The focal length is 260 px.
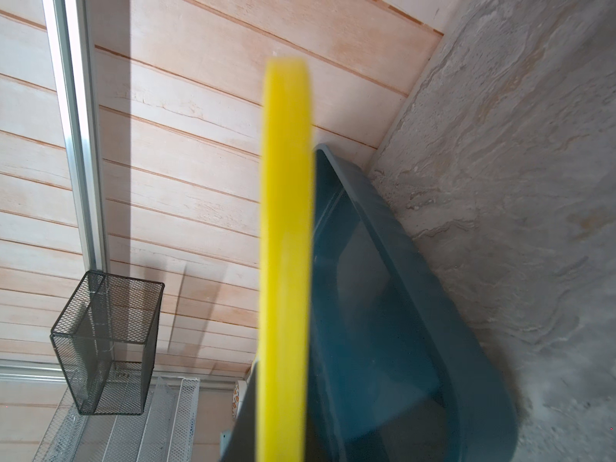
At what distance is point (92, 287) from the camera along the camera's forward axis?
39.4cm

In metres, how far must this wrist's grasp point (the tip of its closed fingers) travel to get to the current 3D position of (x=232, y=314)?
0.550

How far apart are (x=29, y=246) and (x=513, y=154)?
0.682 meters

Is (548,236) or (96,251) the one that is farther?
(96,251)

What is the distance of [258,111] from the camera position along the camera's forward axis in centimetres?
34.4

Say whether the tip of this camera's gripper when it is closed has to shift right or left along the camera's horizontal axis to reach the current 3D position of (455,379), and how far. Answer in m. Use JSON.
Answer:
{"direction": "right", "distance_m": 0.089}

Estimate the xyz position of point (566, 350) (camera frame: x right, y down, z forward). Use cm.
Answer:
(14.5, 6.3, 16.8)

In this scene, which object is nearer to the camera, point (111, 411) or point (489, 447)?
point (489, 447)

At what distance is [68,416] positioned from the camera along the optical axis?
1.658 ft

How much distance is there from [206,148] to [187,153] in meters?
0.030

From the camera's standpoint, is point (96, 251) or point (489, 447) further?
point (96, 251)

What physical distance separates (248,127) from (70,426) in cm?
70.0

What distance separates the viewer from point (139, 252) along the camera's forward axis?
451 millimetres

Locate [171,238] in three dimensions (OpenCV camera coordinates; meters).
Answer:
(-0.250, 0.012, 0.444)

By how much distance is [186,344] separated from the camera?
648mm

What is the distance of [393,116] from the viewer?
14.84 inches

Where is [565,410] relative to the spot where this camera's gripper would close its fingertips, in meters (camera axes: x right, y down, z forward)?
(0.153, 0.043, 0.070)

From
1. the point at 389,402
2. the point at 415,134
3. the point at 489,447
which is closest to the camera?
the point at 489,447

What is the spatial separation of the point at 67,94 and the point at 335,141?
333 millimetres

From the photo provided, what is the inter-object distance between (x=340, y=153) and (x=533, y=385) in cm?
31.0

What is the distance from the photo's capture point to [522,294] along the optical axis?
19.2 cm

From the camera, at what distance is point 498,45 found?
0.239 m

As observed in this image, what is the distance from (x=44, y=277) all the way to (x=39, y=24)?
424 mm

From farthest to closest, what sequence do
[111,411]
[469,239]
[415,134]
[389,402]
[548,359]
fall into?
[111,411] > [415,134] > [389,402] > [469,239] > [548,359]

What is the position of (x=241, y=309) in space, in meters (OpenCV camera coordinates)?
(-0.161, 0.173, 0.593)

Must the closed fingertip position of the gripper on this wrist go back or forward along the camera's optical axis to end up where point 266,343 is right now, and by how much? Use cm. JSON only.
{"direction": "back", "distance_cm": 4.5}

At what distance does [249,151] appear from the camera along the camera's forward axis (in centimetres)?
37.5
